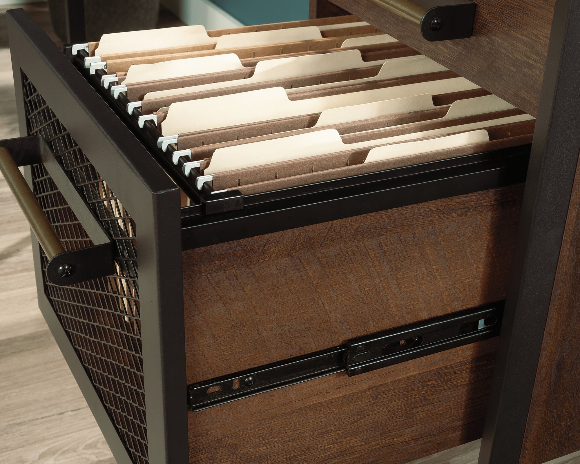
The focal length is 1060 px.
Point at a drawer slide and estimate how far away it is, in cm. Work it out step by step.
Location: (354, 354)
Edges: (189, 398), (500, 317)
Span in pixels = sqrt((500 - 189)^2 + (398 - 317)^2) = 321 px
Physical span ≈ 26.6 cm
Depth = focal length * physical span / span in pixels = 1060 * 26.6 / 321 = 87.8 cm
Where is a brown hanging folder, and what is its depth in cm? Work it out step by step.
Location: (356, 161)
Edges: (213, 187), (533, 131)
Span in pixels = sqrt((533 - 213)^2 + (187 - 131)^2) = 325 px
Physical span ≈ 25.2 cm
Depth = focal length * physical span / span in pixels = 1060 * 25.2 / 325 = 82.2 cm
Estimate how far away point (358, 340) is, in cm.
86.7
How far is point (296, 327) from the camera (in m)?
0.836
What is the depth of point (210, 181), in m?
0.792
